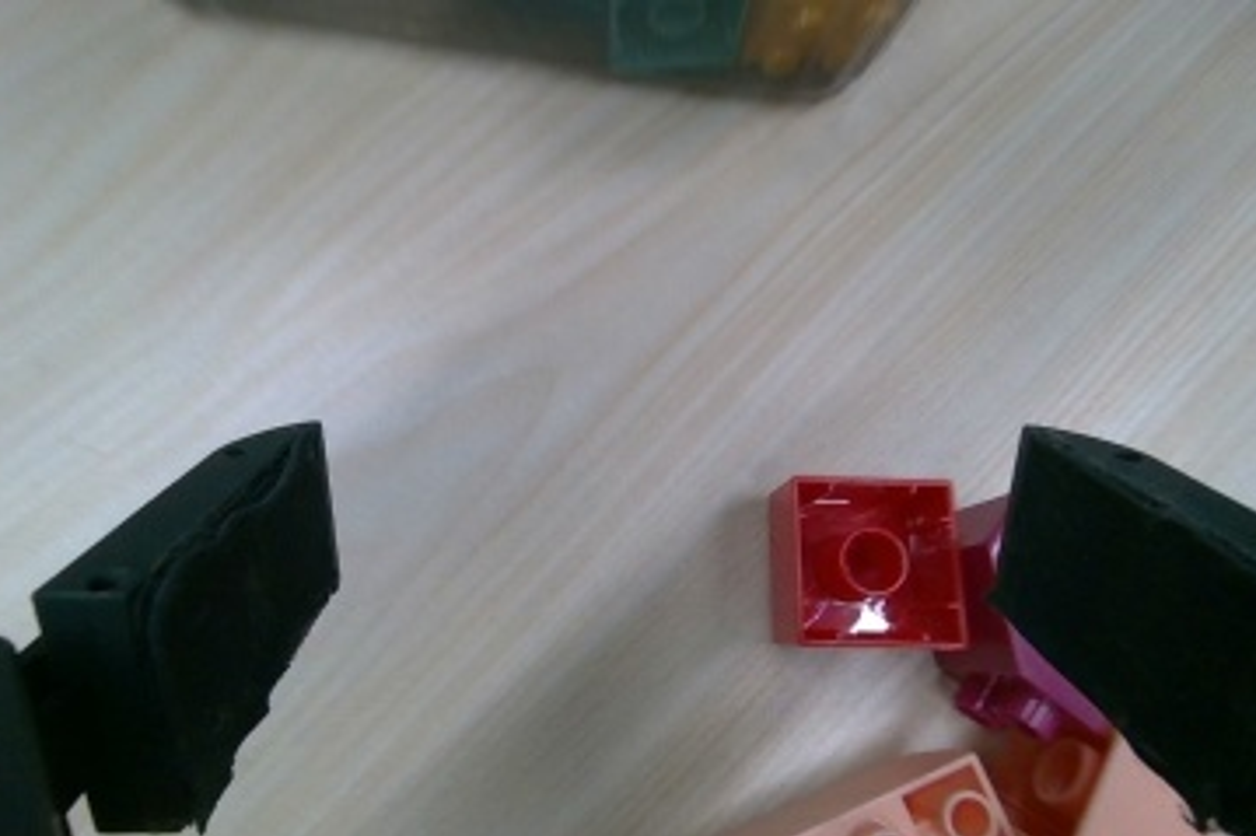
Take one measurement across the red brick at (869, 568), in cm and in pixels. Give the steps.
Actual size ~ 3.1 cm
Opposite edges: (869, 480), (869, 645)
Apparent size = 645 - 480 = 165 px
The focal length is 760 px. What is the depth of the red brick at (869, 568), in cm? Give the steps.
Distance from the camera = focal length * actual size / apparent size = 760 * 3.1 / 165 = 14.3 cm
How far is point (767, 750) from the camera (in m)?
0.154
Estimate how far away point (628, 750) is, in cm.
15.3
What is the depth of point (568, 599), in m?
0.161
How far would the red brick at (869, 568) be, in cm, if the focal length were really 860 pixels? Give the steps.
Distance from the camera = focal length * actual size / apparent size = 860 * 3.1 / 165 = 16.2 cm
